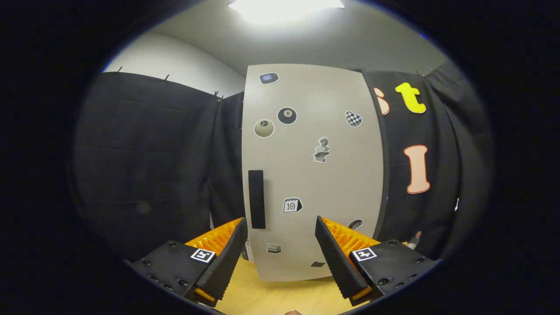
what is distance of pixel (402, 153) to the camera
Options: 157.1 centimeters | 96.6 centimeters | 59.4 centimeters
59.4 centimeters
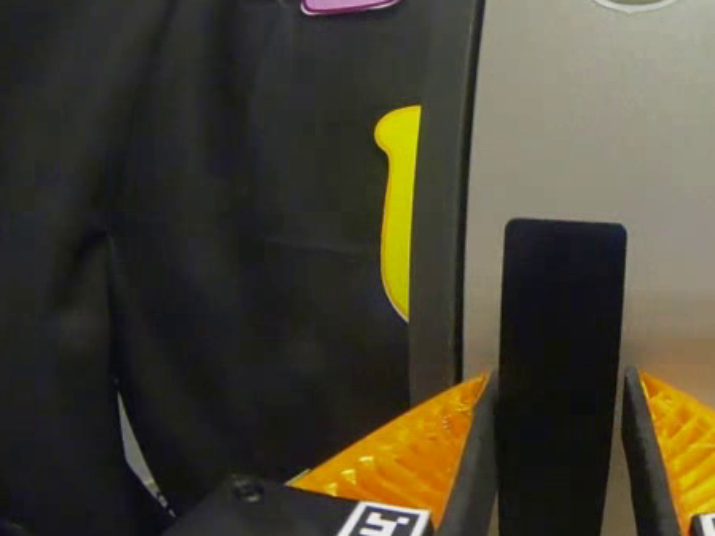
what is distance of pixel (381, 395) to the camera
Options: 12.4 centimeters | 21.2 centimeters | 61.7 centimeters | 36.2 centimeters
61.7 centimeters
